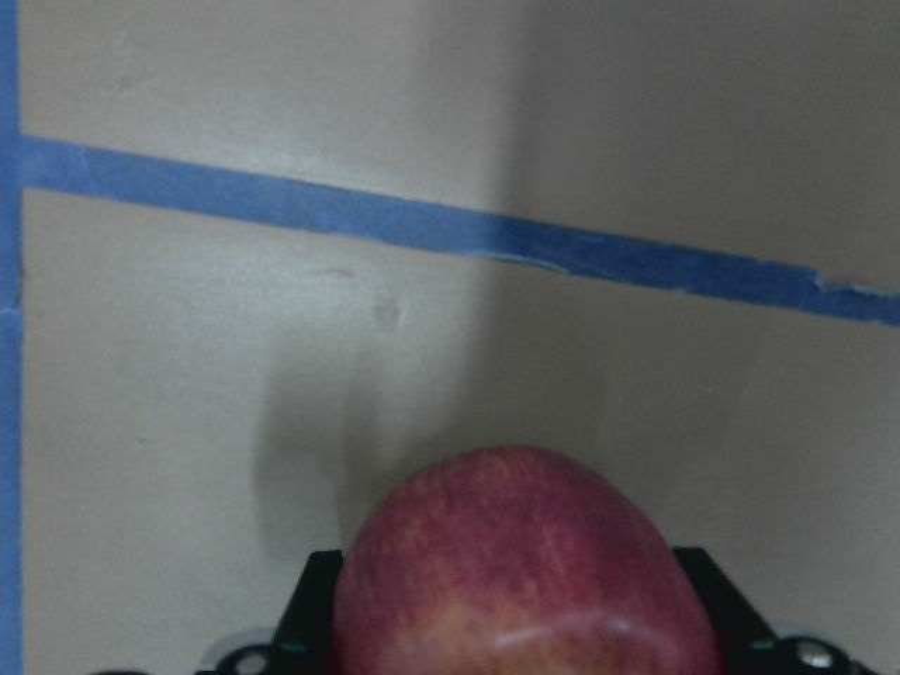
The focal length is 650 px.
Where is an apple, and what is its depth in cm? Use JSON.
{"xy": [504, 561], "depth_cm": 11.9}
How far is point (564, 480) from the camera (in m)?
0.14
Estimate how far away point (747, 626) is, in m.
0.12
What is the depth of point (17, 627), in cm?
15.7
